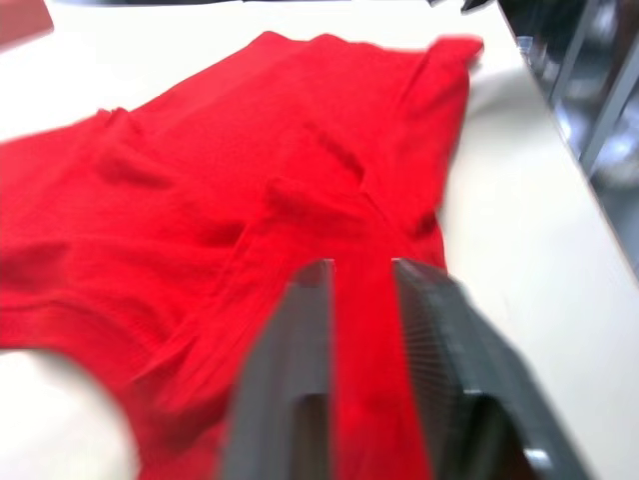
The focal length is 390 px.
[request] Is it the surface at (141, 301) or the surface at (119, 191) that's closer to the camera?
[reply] The surface at (141, 301)
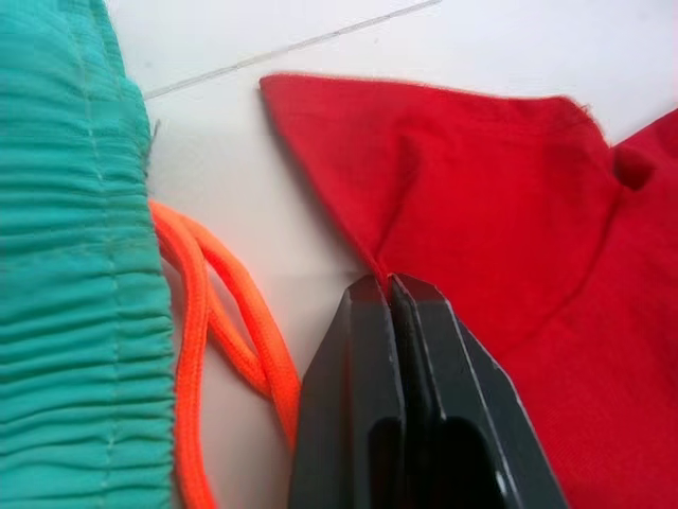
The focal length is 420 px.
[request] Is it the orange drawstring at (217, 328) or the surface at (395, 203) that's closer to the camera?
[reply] The orange drawstring at (217, 328)
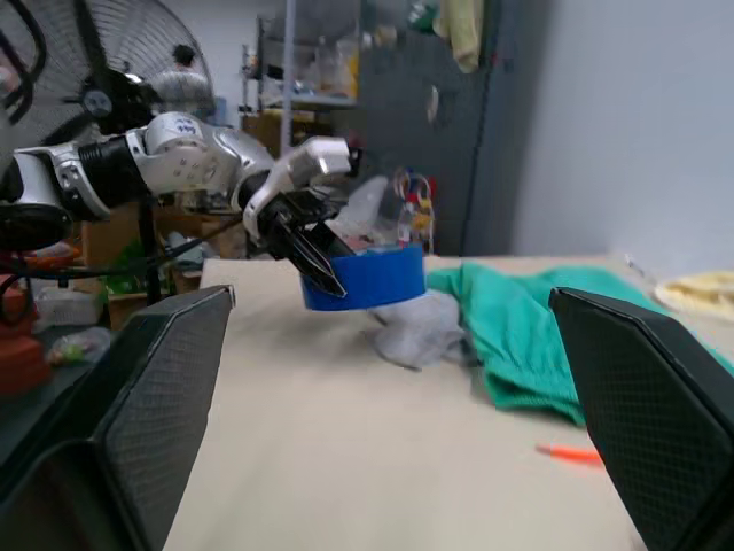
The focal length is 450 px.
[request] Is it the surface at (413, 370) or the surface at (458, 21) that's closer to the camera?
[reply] The surface at (413, 370)
